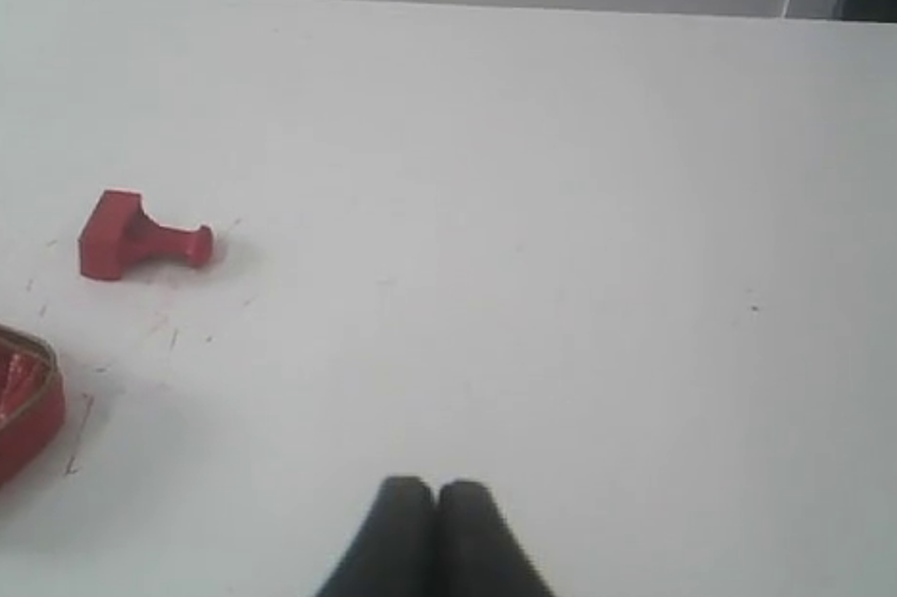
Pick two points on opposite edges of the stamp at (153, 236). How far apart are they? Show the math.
True size ≈ 5.6 cm
Opposite edges: (81, 236), (212, 236)
Size in pixels = 212 − 81 = 131 px
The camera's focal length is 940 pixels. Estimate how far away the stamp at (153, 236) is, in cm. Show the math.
Depth = focal length × true size ÷ size in pixels = 940 × 5.6 ÷ 131 = 40.2 cm
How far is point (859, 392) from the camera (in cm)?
37.3
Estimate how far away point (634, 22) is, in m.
0.67
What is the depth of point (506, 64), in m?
0.61
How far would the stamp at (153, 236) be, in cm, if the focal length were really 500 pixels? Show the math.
Depth = focal length × true size ÷ size in pixels = 500 × 5.6 ÷ 131 = 21.4 cm
